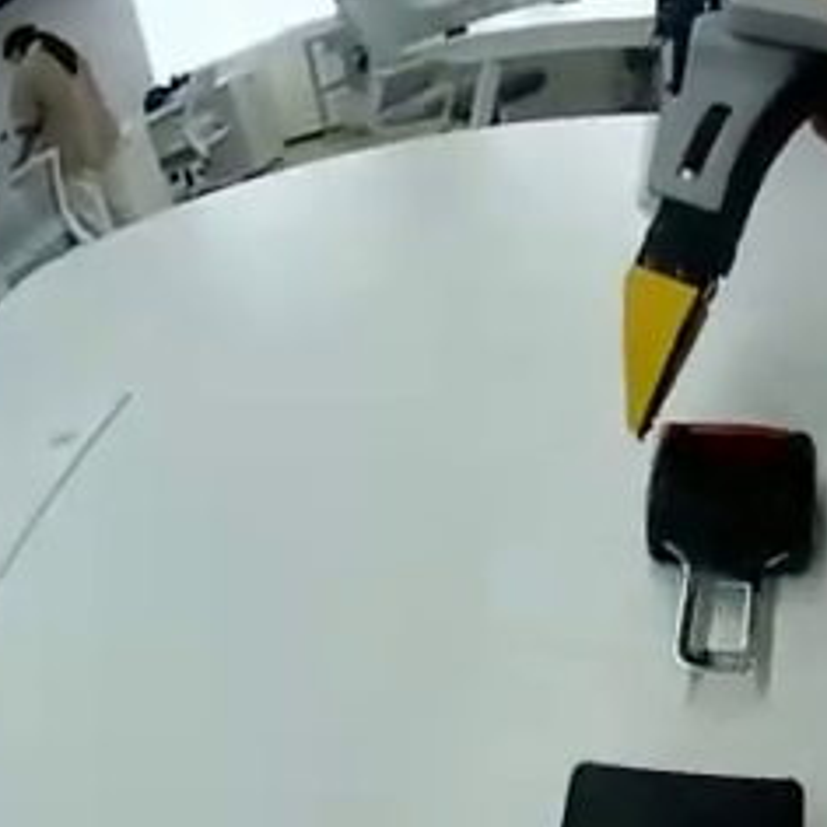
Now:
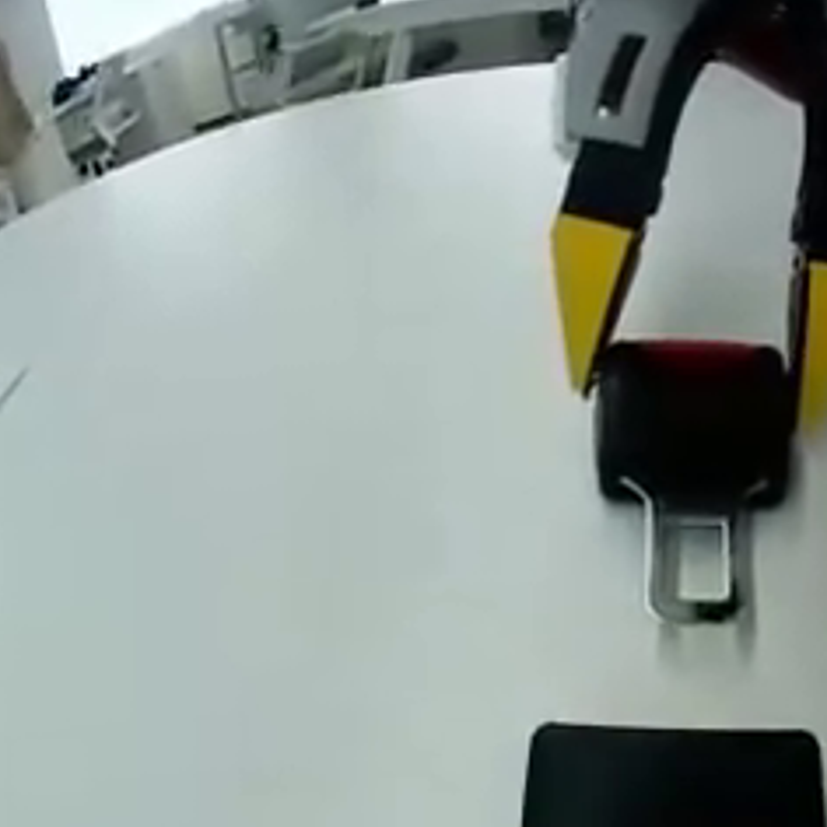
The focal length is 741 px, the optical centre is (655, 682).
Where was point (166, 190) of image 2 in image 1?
[259, 218]
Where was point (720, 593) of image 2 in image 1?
[740, 648]
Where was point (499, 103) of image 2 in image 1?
[593, 151]
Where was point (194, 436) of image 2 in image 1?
[289, 467]
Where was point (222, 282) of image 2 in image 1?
[317, 317]
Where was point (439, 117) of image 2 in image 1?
[533, 162]
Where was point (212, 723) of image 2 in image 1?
[295, 729]
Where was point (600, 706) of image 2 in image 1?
[632, 745]
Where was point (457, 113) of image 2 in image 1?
[551, 159]
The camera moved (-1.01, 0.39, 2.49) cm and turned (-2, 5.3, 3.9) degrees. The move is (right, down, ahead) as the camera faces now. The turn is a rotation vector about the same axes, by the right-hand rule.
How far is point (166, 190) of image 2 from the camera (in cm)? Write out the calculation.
In image 1: (259, 218)
Lens distortion: too large to triangulate
Estimated depth ≈ 36.2 cm
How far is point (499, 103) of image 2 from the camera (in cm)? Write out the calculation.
In image 1: (593, 151)
Lens distortion: too large to triangulate
Estimated depth ≈ 37.9 cm
